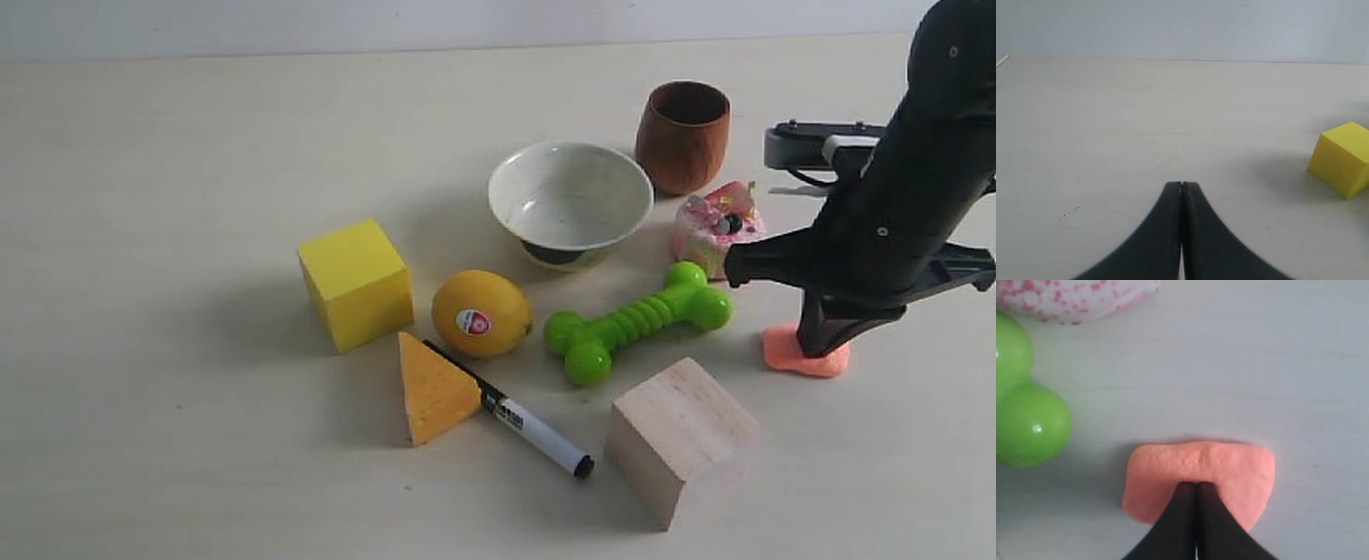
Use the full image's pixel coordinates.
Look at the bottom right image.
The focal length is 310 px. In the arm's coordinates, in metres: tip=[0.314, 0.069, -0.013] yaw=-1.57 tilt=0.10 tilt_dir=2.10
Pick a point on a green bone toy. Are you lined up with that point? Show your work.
Green bone toy: at (1025, 415)
Going straight down, the gripper lands at: (1199, 484)
Gap right in the image: about -0.058 m
Gap up in the image: about 0.037 m
Image right, in the arm's axes = (cos(yaw), sin(yaw)) = (cos(-1.57), sin(-1.57)) = (0.001, -1.000)
Image up, in the arm's axes = (-sin(yaw), cos(yaw)) = (1.000, 0.001)
Move = gap right * image right + gap up * image up = -0.058 * (0.001, -1.000) + 0.037 * (1.000, 0.001) = (0.037, 0.058) m
New position = tip + move = (0.314, 0.069) + (0.037, 0.058) = (0.351, 0.127) m
Distance to move = sqrt(0.037^2 + 0.058^2) = 0.069 m
Lined up (within 0.02 m)? 0.069 >= 0.02, so no
